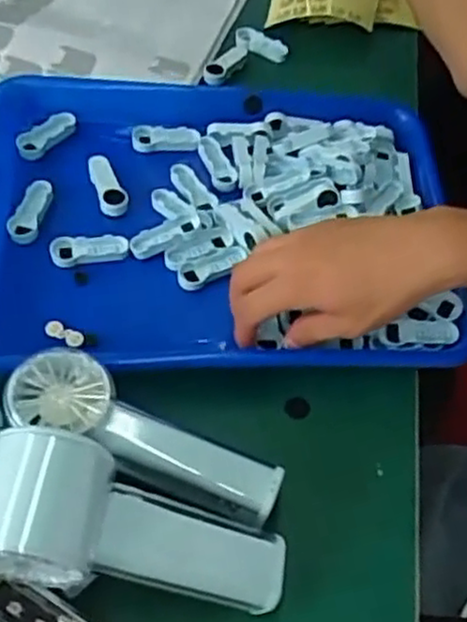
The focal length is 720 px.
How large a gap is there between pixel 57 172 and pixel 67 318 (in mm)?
127

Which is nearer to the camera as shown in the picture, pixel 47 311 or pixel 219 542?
pixel 219 542

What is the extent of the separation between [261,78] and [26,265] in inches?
11.49

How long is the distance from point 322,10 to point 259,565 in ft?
1.701

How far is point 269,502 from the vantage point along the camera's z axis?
1.229 ft

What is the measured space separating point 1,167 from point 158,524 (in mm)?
297

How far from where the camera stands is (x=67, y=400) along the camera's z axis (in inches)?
15.08

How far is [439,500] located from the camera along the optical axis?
503mm

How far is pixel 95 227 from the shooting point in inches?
19.78

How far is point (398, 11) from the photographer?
2.318 feet

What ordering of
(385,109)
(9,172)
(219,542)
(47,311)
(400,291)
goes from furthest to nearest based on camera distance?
1. (385,109)
2. (9,172)
3. (47,311)
4. (400,291)
5. (219,542)

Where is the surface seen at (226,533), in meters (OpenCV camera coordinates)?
(-0.004, 0.114, 0.363)

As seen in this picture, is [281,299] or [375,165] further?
[375,165]

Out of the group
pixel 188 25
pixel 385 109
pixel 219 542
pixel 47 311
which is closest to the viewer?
pixel 219 542

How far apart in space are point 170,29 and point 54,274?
0.314m

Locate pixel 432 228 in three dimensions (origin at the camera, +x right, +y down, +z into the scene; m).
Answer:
(0.112, -0.046, 0.402)

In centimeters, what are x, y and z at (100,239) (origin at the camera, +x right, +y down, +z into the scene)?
(-9.0, -4.8, 49.5)

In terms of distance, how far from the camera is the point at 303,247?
42.4cm

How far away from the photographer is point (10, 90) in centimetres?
53.2

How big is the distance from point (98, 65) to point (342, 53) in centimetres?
22.3

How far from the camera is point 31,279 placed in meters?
0.476

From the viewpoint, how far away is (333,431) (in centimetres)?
44.0
